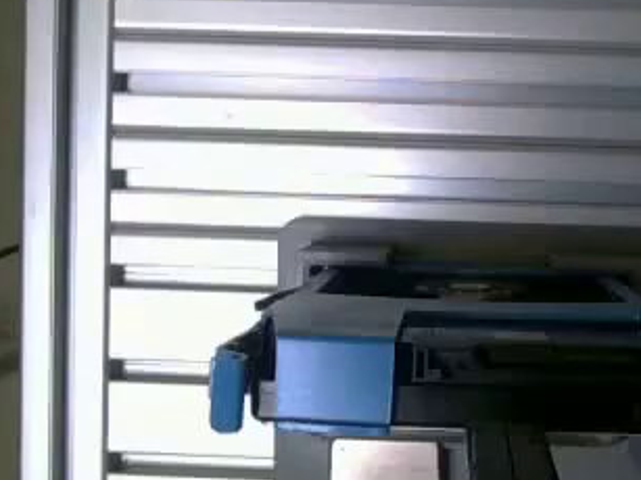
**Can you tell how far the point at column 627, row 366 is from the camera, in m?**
That's 0.178 meters.

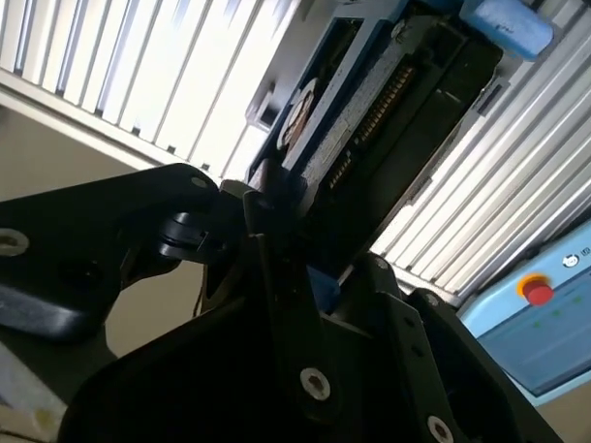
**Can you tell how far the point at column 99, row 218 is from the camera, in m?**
That's 0.080 meters.

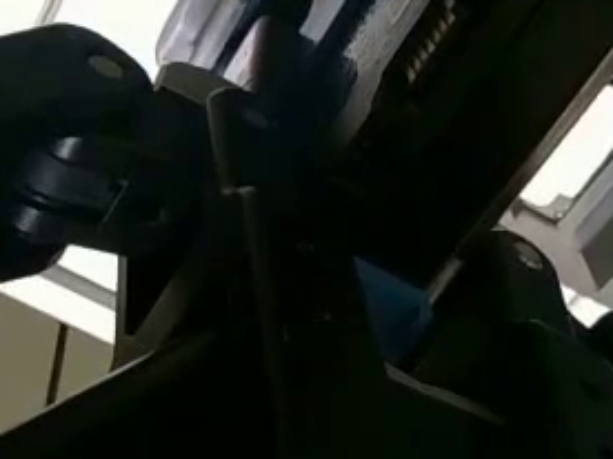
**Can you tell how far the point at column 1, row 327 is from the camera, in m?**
That's 0.309 meters.

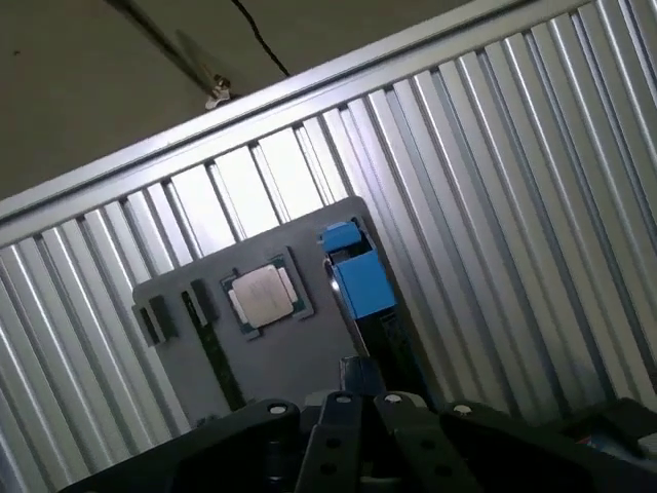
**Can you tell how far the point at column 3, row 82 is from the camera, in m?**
That's 1.108 meters.

